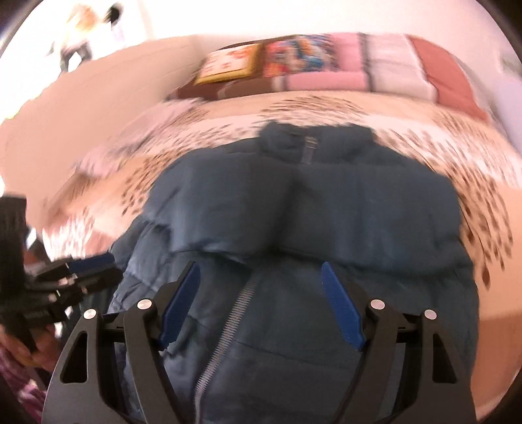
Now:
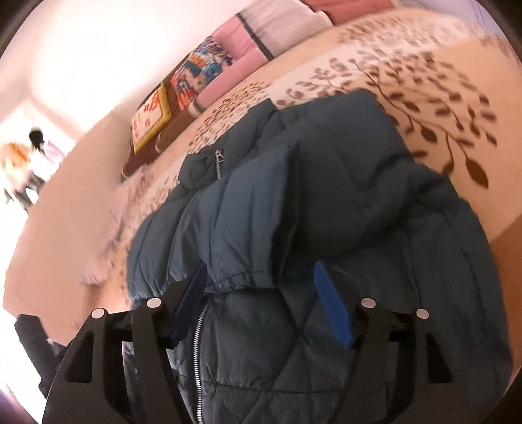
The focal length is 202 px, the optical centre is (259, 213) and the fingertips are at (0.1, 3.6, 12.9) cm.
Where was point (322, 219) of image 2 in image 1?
[408, 247]
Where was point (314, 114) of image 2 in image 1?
[411, 171]
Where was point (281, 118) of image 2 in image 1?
[381, 153]
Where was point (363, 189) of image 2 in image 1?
[435, 244]
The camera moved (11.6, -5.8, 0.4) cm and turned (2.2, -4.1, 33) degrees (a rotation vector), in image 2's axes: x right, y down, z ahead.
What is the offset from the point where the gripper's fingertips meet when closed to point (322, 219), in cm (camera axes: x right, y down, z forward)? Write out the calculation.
Same point in image 1: (408, 247)
Lens distortion: too large to triangulate
Depth ~ 15.4 cm
Right of the camera ~ 5.0 cm
Down from the camera ~ 0.4 cm
From the fingertips = (right, down, depth) - fingertips = (5.0, 0.4, 15.4) - (0.1, 3.6, 12.9) = (4.9, -3.2, 2.5) cm
Between the fingers? no
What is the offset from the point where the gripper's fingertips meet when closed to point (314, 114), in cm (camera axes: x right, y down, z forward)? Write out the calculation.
Same point in image 1: (411, 171)
Lens distortion: too large to triangulate
Depth ~ 22.9 cm
Right of the camera ~ 7.1 cm
Down from the camera ~ -12.7 cm
From the fingertips = (right, down, depth) - fingertips = (7.1, -12.7, 22.9) - (0.1, 3.6, 12.9) = (7.0, -16.3, 10.0) cm
Between the fingers? no
